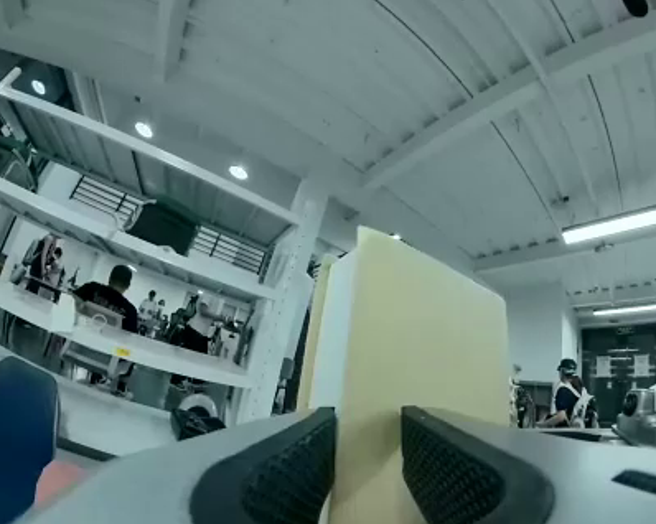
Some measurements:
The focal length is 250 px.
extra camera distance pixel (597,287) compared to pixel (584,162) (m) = 1.4
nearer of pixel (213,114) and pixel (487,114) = pixel (487,114)
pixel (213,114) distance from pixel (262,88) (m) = 0.4
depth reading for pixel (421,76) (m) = 1.3
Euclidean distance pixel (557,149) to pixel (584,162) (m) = 0.3
